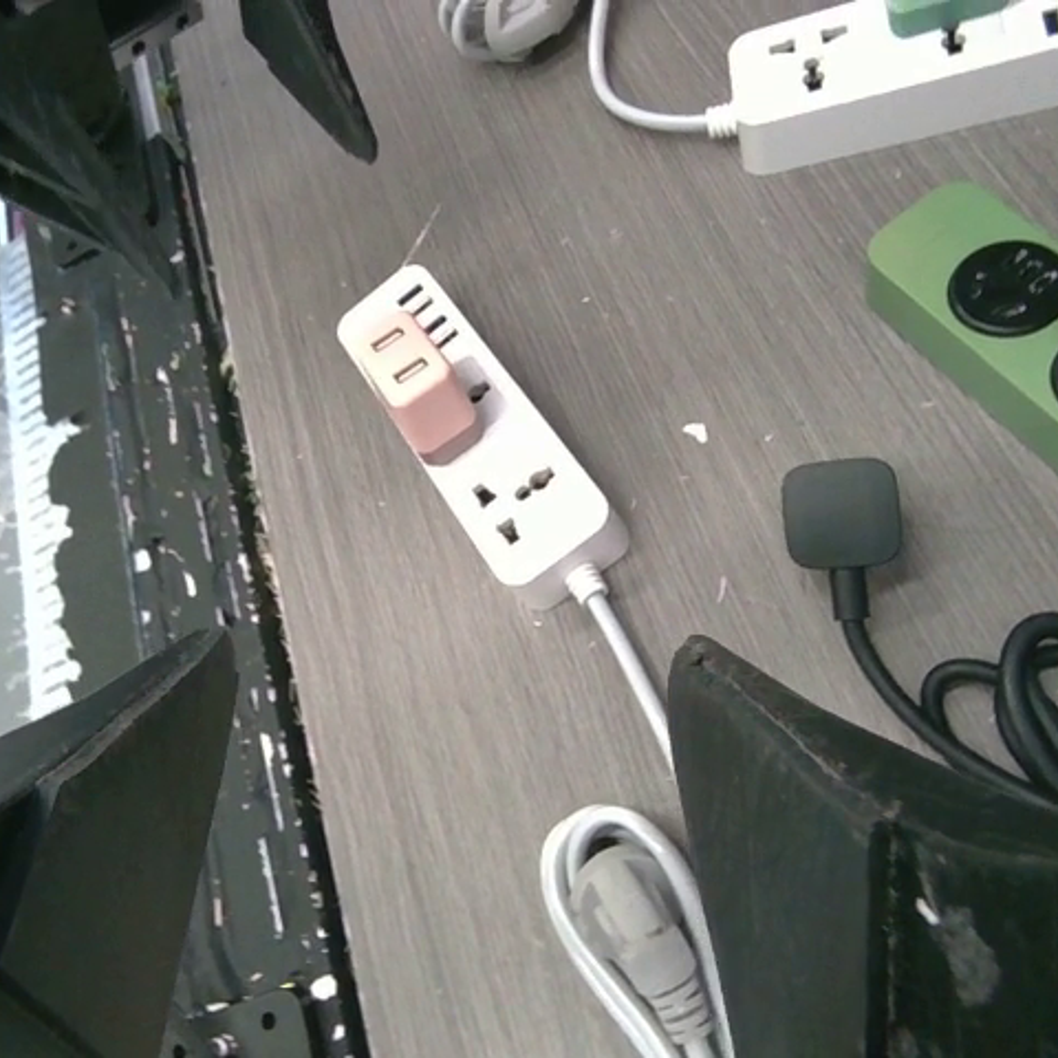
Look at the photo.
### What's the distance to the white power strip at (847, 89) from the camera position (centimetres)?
36.0 cm.

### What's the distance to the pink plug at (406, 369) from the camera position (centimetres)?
33.7 cm.

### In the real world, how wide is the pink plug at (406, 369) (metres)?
0.026 m.

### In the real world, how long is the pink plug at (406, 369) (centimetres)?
5.6 cm.

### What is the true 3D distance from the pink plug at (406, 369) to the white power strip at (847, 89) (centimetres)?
20.2 cm.

